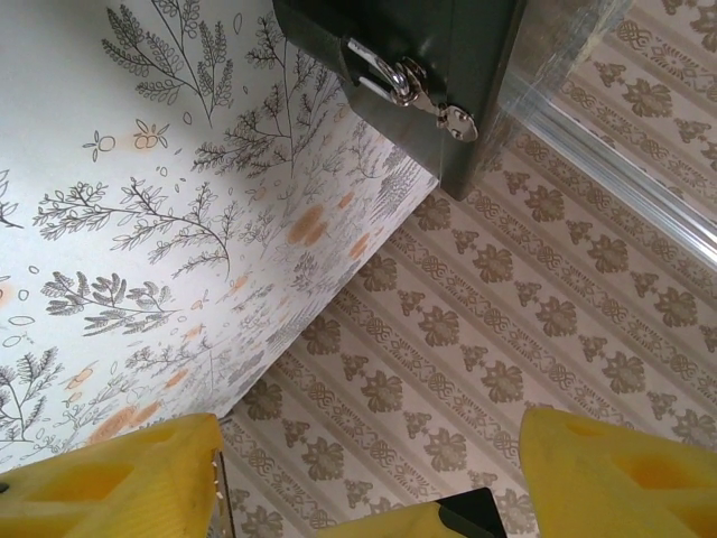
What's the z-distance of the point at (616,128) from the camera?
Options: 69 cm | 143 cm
69 cm
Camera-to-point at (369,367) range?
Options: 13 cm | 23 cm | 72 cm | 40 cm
72 cm
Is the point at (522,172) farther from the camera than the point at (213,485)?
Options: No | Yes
Yes
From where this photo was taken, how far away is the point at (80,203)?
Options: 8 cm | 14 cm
14 cm
